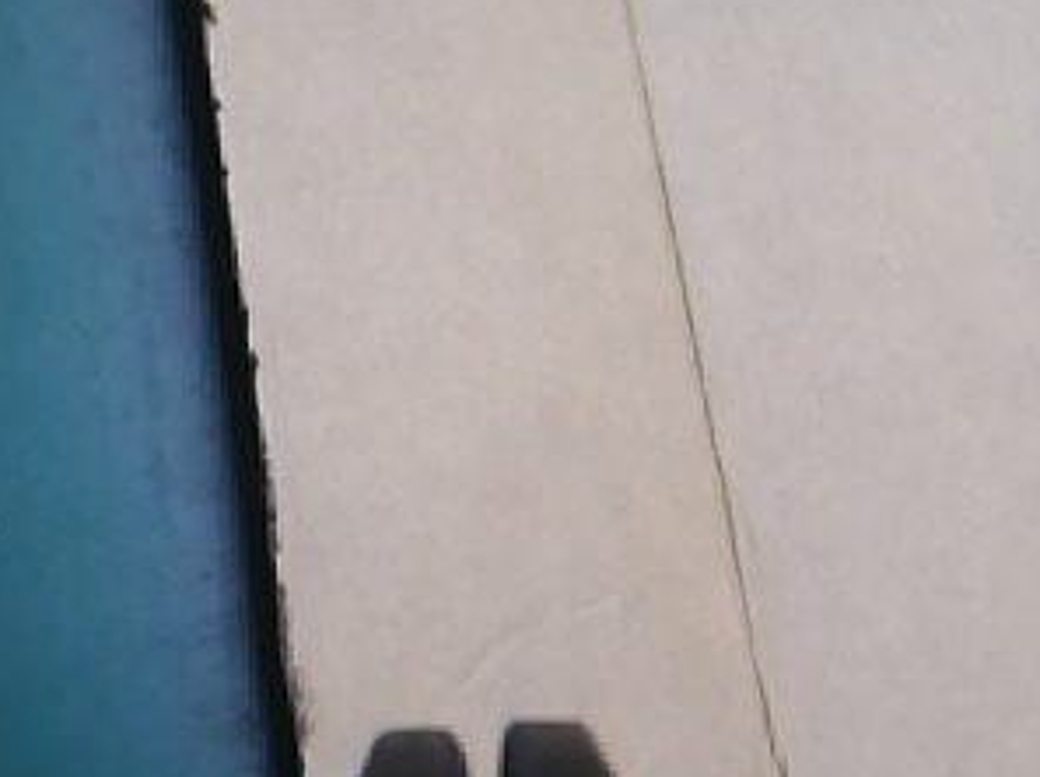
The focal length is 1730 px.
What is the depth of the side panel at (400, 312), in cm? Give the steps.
Real size ≈ 9.0 cm
Edges: (253, 341), (673, 259)
Size in the image = √((673 − 253)² + (341 − 259)²) = 428 px
Distance from the camera = focal length × real size / size in the image = 1730 × 9.0 / 428 = 36.4 cm
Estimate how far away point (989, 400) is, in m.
0.374
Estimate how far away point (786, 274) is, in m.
0.369
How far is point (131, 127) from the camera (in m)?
0.342
